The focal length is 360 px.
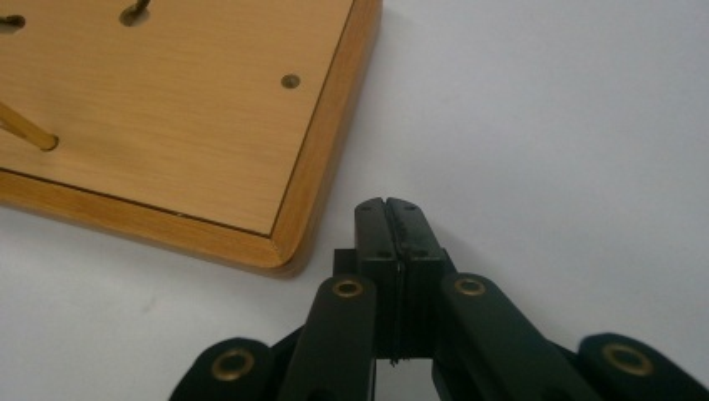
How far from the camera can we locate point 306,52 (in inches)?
4.97

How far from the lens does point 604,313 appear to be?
116 mm

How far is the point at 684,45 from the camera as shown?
6.04 inches

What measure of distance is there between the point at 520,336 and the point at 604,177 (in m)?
0.107

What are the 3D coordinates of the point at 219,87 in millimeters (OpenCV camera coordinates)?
(-45, -38, 122)

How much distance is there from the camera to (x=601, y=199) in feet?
0.426

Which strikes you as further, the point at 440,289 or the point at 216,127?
the point at 216,127

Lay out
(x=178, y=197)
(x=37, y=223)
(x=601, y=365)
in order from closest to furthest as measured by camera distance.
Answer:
(x=601, y=365) → (x=178, y=197) → (x=37, y=223)

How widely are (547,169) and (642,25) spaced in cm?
8.8

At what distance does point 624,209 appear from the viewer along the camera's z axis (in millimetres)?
128

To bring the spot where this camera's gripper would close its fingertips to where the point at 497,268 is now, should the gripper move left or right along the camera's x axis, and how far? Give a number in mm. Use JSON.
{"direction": "right", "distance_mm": 39}

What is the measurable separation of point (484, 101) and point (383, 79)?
41 mm

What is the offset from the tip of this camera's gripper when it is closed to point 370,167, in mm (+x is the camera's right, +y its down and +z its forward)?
(-3, -19, 23)

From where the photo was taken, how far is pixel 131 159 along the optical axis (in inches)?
4.44

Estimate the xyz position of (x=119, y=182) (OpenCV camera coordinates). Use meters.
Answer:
(-0.071, -0.005, 0.110)

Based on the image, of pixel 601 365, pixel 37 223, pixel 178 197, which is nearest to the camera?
pixel 601 365

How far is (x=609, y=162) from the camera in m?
0.135

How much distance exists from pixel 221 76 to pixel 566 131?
12.9cm

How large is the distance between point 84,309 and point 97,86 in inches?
2.97

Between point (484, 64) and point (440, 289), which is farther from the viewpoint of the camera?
point (484, 64)

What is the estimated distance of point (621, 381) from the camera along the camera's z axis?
0.048 metres

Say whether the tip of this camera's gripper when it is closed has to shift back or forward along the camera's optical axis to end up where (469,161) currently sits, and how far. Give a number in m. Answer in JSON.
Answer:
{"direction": "forward", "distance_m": 0.024}

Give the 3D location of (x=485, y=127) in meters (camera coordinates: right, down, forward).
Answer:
(0.051, -0.028, 0.141)

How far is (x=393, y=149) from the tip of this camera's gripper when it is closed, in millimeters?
37

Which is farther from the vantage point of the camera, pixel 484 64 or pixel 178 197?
pixel 484 64

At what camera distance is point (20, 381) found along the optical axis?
111 millimetres
